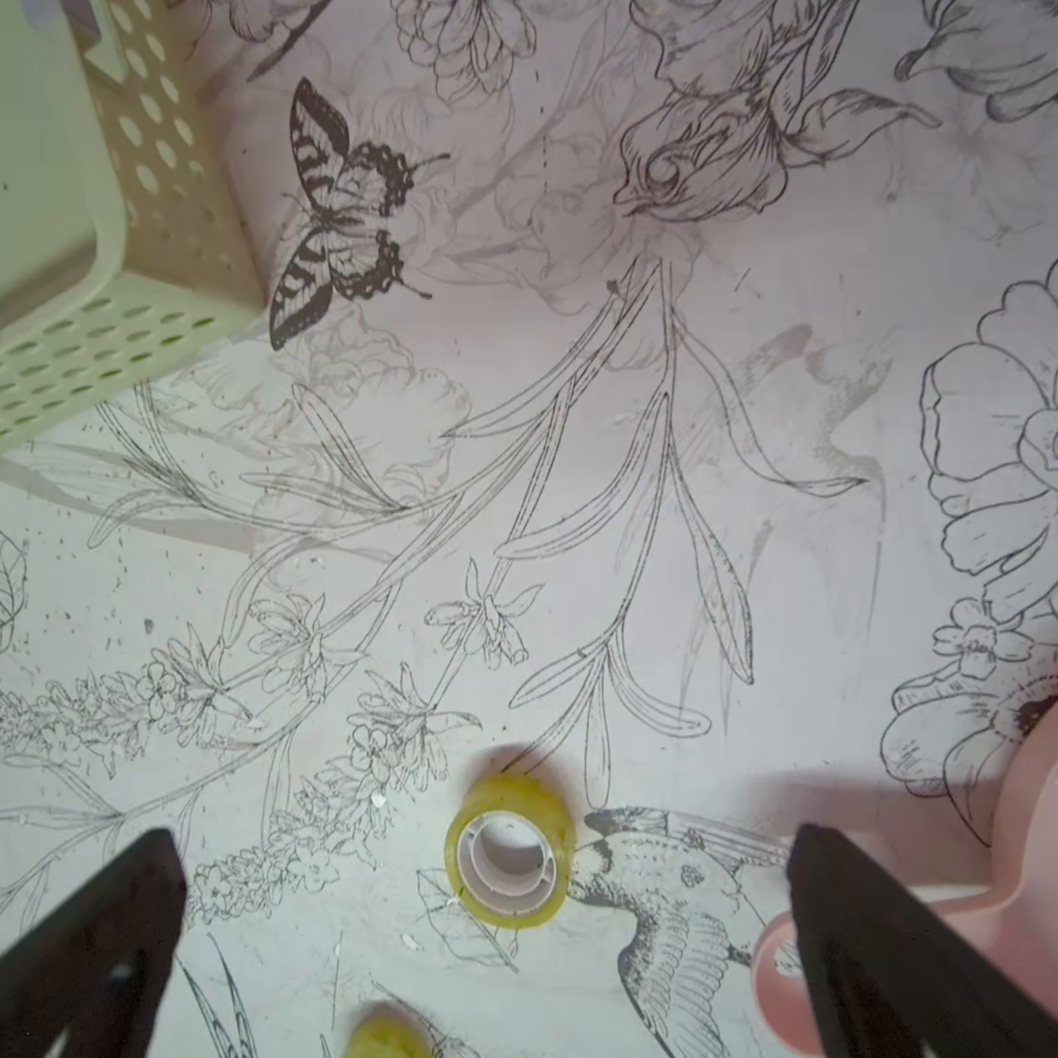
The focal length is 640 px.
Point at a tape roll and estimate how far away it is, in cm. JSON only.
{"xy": [508, 853], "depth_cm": 24.0}
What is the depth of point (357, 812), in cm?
25.6
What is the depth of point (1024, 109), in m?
0.182
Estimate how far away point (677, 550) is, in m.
0.217
